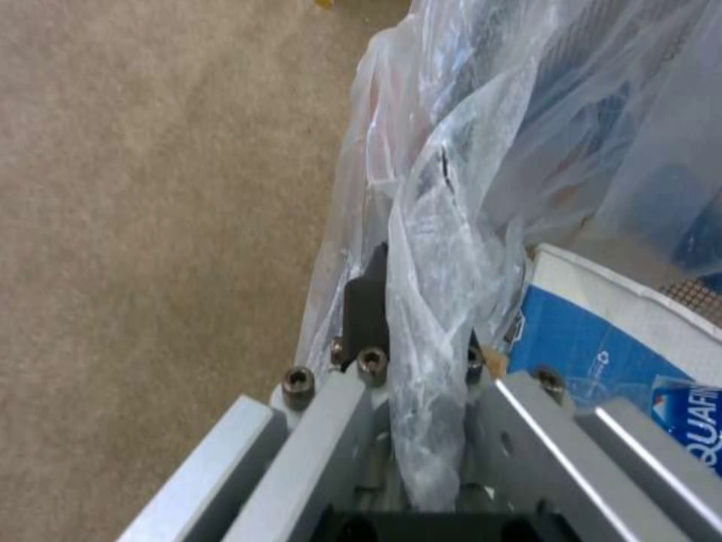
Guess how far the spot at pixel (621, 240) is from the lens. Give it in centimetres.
Its depth is about 20.8 cm.

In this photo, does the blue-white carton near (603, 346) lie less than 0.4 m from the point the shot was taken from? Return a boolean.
True

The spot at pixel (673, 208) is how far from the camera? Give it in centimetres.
Approximately 18.3 cm.

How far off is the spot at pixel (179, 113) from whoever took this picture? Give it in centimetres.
It's 48.6 cm away.

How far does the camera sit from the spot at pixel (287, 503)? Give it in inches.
Looks like 2.4 in.

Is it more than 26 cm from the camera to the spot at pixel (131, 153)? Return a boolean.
True

